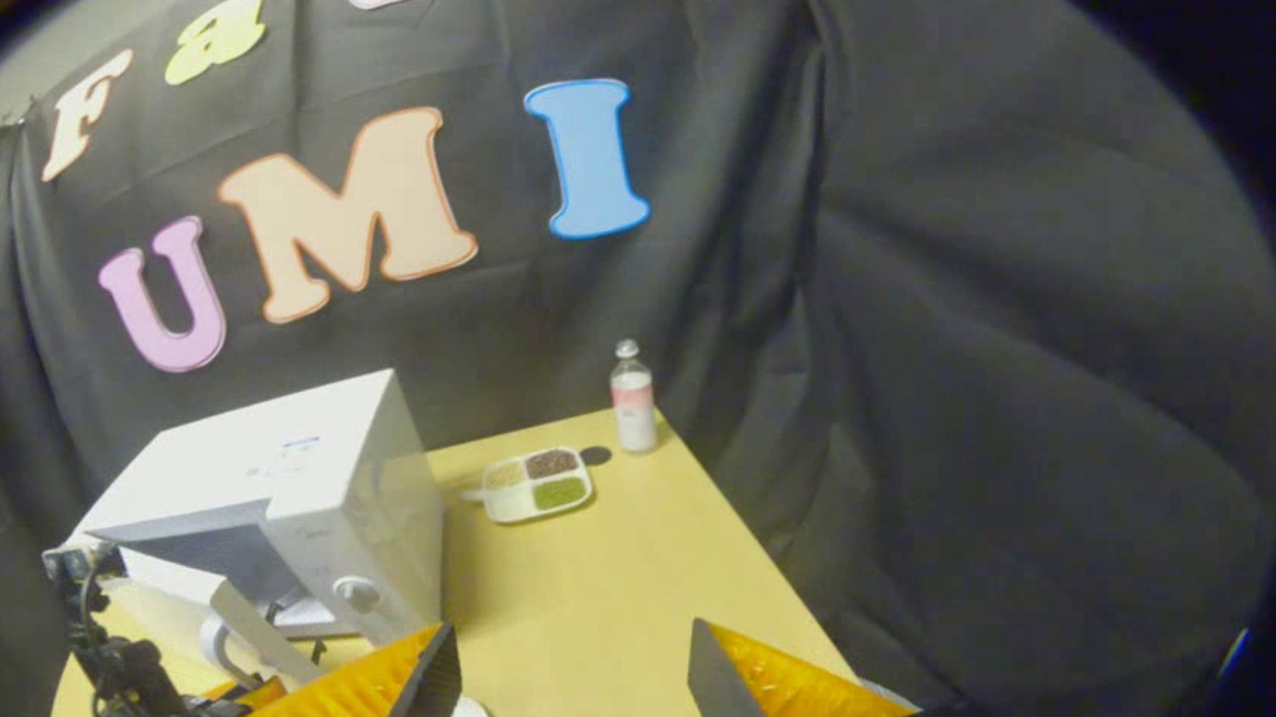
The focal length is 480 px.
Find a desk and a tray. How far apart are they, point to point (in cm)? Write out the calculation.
Desk: at (590, 631), depth ≈ 48.1 cm
Tray: at (536, 480), depth ≈ 72.3 cm
Gap in the image plane ≈ 17.5 cm
Depth gap = 72.3 - 48.1 = 24.2 cm
Total distance = √(gap in the image plane² + depth gap²) = √(17.5² + 24.2²) = 29.9 cm
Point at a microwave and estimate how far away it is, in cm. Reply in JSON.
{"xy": [287, 509], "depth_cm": 35.9}
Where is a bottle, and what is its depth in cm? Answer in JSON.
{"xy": [635, 397], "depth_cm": 69.3}
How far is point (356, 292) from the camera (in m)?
0.675
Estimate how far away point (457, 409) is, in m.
0.816
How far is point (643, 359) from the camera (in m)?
0.816
